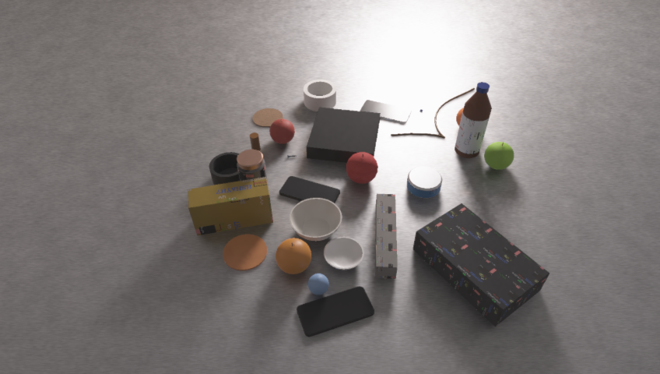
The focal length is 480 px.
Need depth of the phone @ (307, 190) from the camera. Maybe 119 centimetres.
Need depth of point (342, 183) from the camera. Maybe 122 centimetres.
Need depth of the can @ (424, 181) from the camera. Maybe 117 centimetres.
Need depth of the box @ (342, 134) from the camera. Maybe 129 centimetres.
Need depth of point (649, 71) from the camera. Maybe 157 centimetres.
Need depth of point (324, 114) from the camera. Maybe 135 centimetres.
